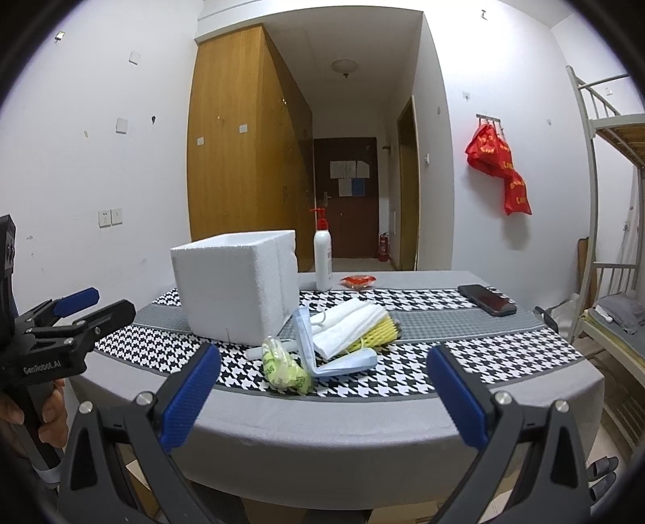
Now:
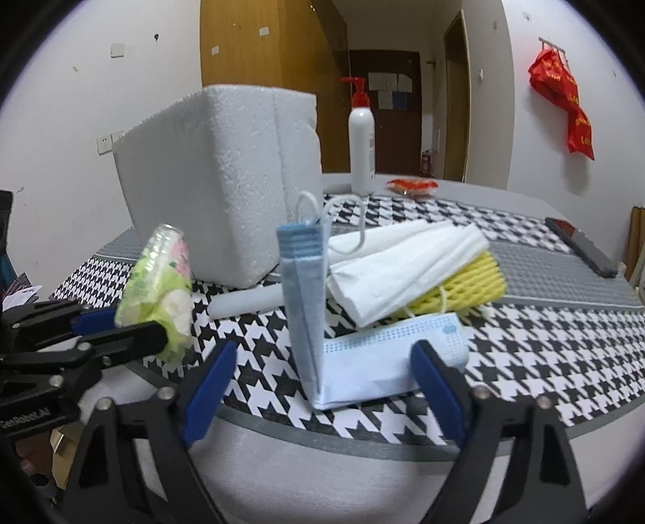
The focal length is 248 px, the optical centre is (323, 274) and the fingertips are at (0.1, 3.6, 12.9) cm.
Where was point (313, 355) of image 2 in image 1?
[309, 371]
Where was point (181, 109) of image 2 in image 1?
[235, 251]
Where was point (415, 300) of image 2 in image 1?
[349, 346]
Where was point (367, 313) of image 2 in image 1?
[329, 354]
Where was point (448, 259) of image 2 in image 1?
[365, 324]
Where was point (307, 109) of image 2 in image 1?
[291, 242]
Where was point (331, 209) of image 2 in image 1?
[304, 302]
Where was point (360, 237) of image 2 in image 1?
[323, 316]
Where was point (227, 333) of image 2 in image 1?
[259, 366]
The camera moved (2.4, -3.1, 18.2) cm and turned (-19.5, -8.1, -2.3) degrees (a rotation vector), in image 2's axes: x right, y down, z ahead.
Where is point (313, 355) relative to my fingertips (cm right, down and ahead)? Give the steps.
In image 1: (309, 371)
Lens distortion: too large to triangulate
Depth ~ 9.7 cm
Right of the camera = (x - centre x) * depth / focal length = (313 - 323) * 9.7 / 248 = -0.4 cm
Down from the camera = (y - centre y) * depth / focal length = (355 - 274) * 9.7 / 248 = 3.2 cm
Offset = (right, down, depth) - fingertips = (-0.4, 3.2, 9.7) - (0.1, 3.6, 12.9) = (-0.5, -0.4, -3.2) cm
Between the fingers? maybe
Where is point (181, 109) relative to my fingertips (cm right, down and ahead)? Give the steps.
In image 1: (235, 251)
Lens distortion: too large to triangulate
Depth ~ 11.3 cm
Right of the camera ~ -9.1 cm
Down from the camera ~ -10.6 cm
Offset = (right, down, depth) - fingertips = (-9.1, -10.6, 11.3) - (0.1, 3.6, 12.9) = (-9.2, -14.2, -1.6) cm
Between the fingers? no
